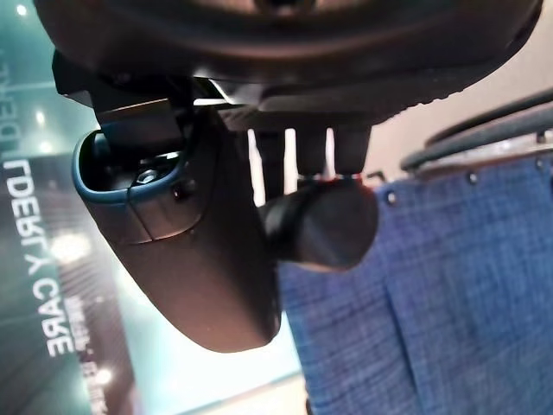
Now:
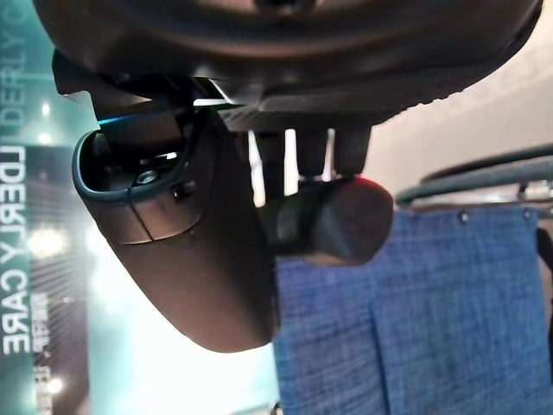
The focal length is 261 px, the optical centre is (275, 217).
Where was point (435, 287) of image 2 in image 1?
[448, 254]
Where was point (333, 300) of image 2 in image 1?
[346, 282]
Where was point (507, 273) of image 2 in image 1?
[523, 228]
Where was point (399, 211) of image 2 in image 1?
[405, 180]
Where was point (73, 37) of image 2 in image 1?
on the gripper
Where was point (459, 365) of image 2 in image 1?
[479, 326]
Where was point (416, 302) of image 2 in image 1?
[430, 271]
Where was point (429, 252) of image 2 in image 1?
[440, 219]
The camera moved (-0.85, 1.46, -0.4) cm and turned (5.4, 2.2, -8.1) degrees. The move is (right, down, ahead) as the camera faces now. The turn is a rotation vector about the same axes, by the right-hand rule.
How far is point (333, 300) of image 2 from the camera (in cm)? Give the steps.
Match in image 1: (346, 282)
Lens distortion: small
With the camera's turn undone = (346, 282) rotated by (-5.4, -2.2, 8.1) degrees = (326, 317)
Disparity in y = 317 - 300 = 17 px
Pixels from centre = 317 - 217 = 100 px
Depth = (focal length · move down - pixels from centre · move ahead) / disparity = (261 · 1.46 - 100 · (-0.4)) / 17 = (381.06 - (-40)) / 17 = 421.06 / 17 = 24.8 cm
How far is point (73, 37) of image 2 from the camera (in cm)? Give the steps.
Match in image 1: it moves with the camera, so can't triangulate
Depth ≈ 3.8 cm
